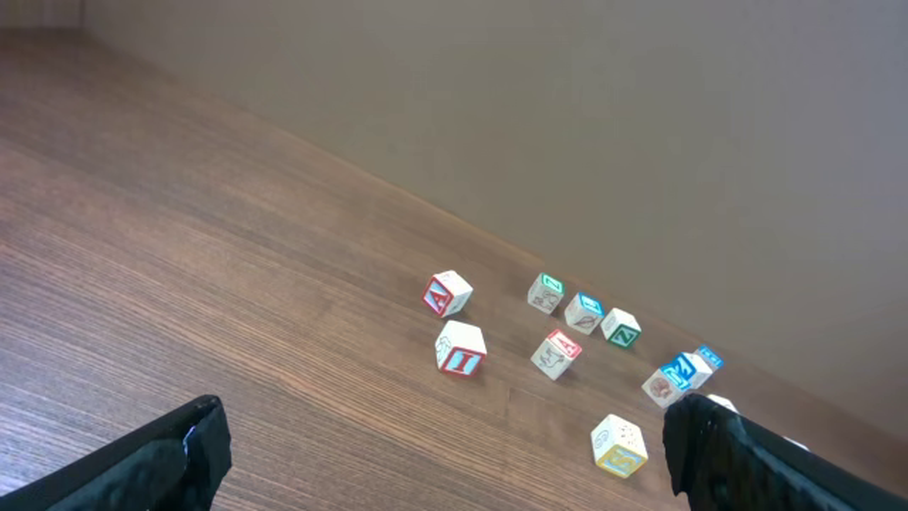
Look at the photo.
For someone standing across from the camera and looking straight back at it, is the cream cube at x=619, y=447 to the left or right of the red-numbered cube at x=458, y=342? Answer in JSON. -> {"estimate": "left"}
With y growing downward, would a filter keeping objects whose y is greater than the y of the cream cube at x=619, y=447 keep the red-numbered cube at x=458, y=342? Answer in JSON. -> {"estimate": "no"}
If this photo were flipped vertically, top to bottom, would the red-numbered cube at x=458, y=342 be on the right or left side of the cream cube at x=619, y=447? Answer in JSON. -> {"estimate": "left"}
